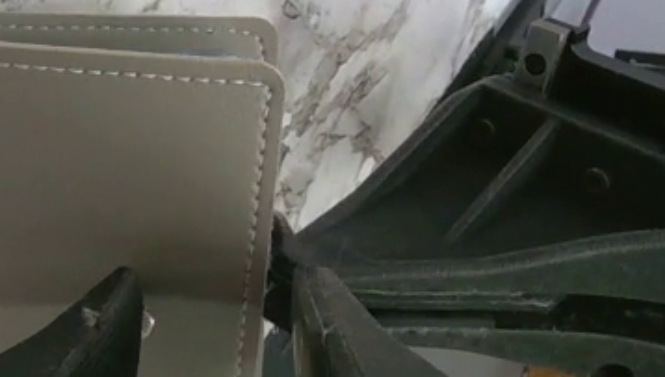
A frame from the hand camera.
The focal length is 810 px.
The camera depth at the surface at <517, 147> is 205mm.
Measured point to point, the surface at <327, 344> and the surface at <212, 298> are 50mm apart.
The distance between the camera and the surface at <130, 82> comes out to 134mm.
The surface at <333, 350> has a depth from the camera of 102mm.
